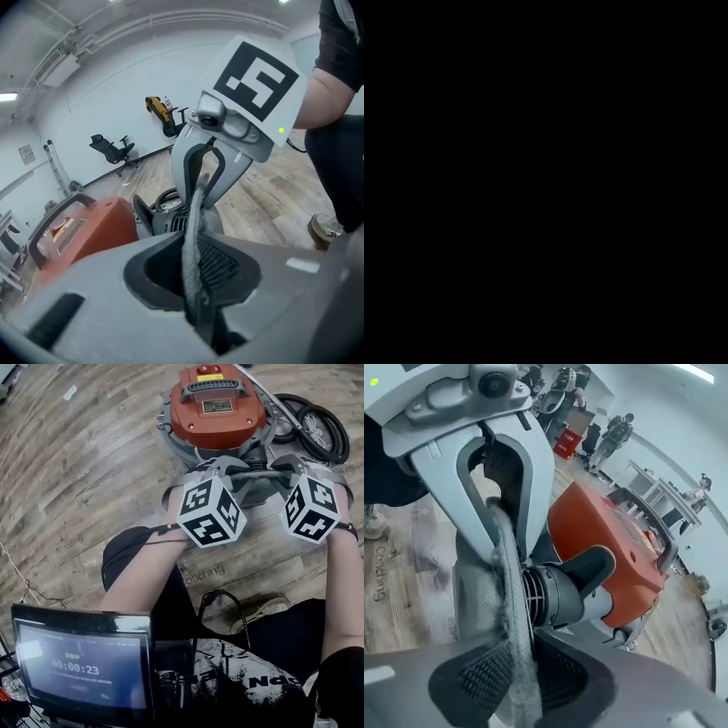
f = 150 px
Q: Work out how far the ribbed grey inlet near 557,595 is from the camera's viewpoint. In inches, please. Digits only.
A: 4.6
Q: How far away does the vacuum near 631,543 sit from the point where this was shot, in inches? Digits only.
A: 6.3
Q: What's the range from the camera to the surface at 571,597, in inches? Digits only.
A: 4.8
